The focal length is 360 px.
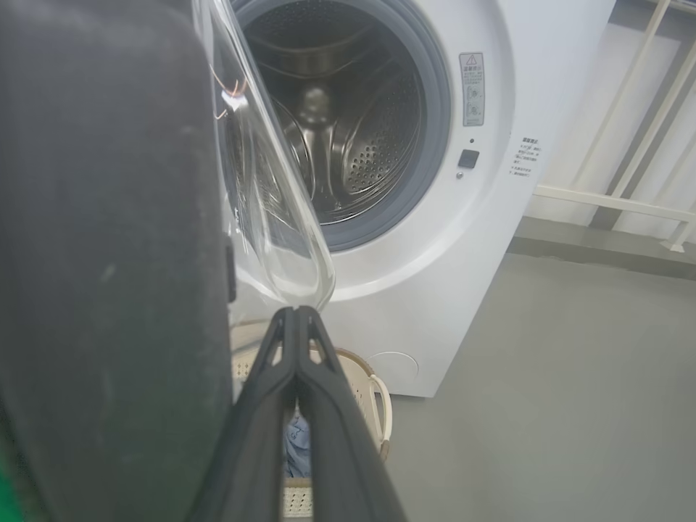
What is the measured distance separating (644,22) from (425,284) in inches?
50.46

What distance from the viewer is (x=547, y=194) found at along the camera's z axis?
1.447 m

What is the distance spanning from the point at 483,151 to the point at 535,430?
0.541 meters

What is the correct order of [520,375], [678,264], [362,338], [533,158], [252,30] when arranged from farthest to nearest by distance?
[678,264] > [520,375] > [362,338] > [533,158] > [252,30]

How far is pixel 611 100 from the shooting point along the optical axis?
1271 millimetres

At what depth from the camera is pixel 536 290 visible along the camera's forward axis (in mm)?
1190

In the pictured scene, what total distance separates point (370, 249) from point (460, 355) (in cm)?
44.5

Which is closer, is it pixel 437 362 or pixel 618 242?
pixel 437 362

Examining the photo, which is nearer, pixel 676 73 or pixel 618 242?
pixel 676 73

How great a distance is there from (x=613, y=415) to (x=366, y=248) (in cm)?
66.0

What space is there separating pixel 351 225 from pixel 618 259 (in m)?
1.377

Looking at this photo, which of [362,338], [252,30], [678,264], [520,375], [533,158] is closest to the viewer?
[252,30]

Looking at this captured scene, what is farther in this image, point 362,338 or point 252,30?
point 362,338

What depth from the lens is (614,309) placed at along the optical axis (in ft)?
3.857

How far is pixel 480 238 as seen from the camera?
0.517 meters

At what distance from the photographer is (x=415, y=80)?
0.426 metres

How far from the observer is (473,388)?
0.764 metres

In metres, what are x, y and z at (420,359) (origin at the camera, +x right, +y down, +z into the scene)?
(0.122, 0.168, 0.637)

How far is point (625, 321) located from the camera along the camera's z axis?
112.6 cm

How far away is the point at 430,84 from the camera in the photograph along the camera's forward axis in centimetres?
42.1

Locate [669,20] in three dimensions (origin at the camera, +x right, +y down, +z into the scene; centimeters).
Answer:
(99.8, -74.5, 114.1)

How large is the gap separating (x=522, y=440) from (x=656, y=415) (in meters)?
0.357

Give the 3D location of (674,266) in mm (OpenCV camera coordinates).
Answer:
(1195, 19, 1415)
